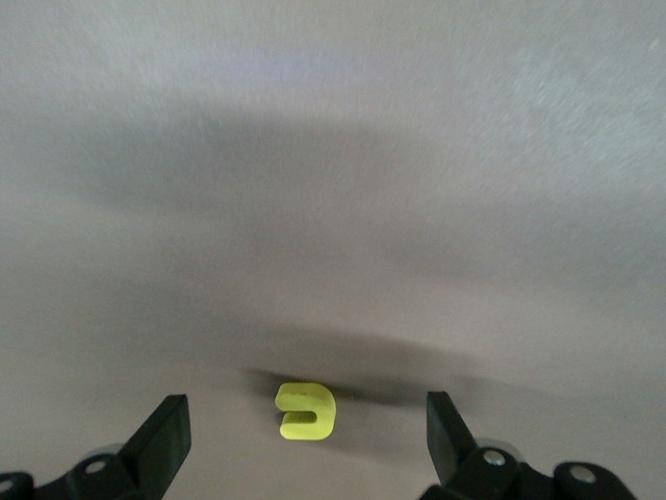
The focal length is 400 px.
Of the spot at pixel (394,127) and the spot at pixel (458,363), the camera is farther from the spot at pixel (458,363).
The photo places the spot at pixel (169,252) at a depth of 16.4 centimeters.
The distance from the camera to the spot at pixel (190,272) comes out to 16.5 centimeters.
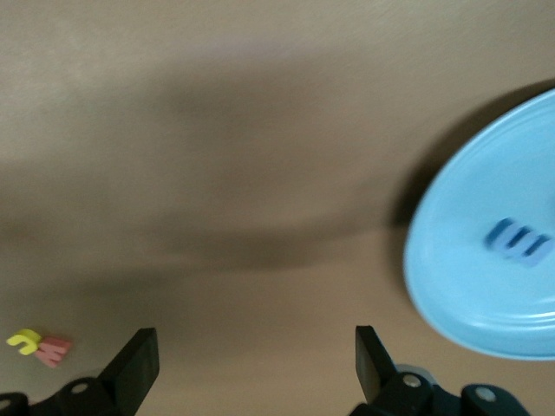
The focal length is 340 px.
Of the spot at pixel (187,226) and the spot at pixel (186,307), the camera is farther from the spot at pixel (186,307).
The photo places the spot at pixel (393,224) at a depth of 22.9 centimeters.
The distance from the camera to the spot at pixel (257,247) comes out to 24.8 centimeters.
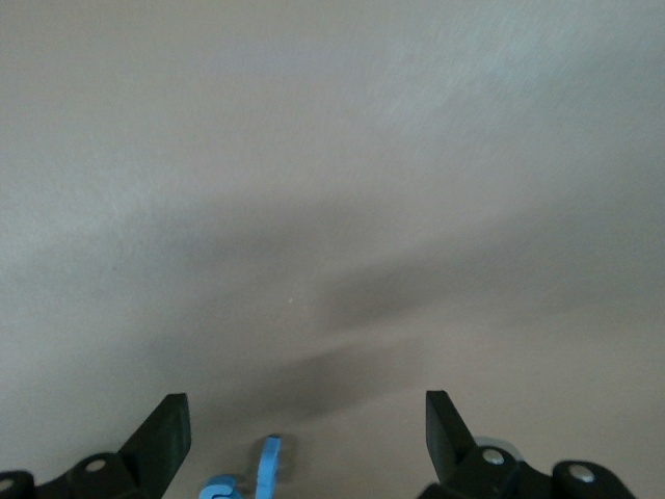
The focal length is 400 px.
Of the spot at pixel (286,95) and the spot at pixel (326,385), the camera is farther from the spot at pixel (326,385).
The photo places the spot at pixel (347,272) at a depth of 21.9 centimeters.
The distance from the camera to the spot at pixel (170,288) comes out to 22.3 centimeters.
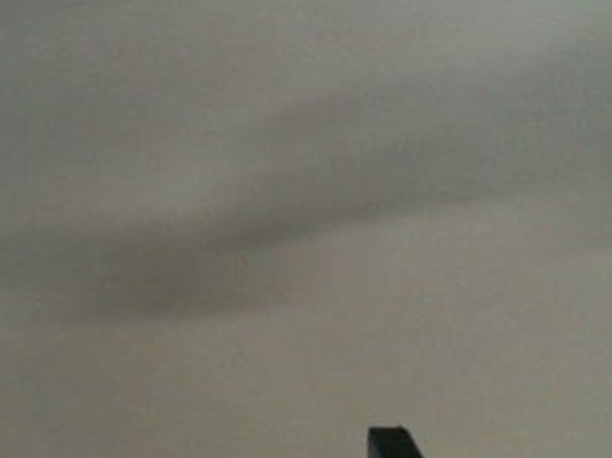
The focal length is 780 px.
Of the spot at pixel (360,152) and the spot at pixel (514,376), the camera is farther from the spot at pixel (514,376).
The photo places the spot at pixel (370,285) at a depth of 24.4 centimeters.
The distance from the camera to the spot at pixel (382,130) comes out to 21.6 centimeters.
